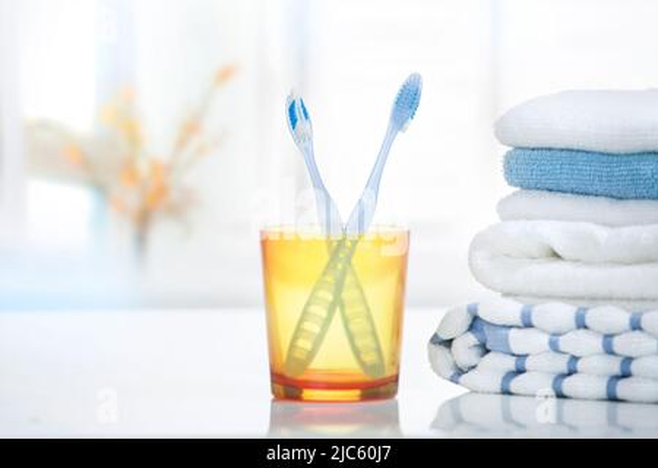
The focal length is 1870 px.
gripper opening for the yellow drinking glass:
9.2 cm
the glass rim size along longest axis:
8.7 cm
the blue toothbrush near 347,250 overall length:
18.3 cm
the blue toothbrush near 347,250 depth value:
105.8 cm
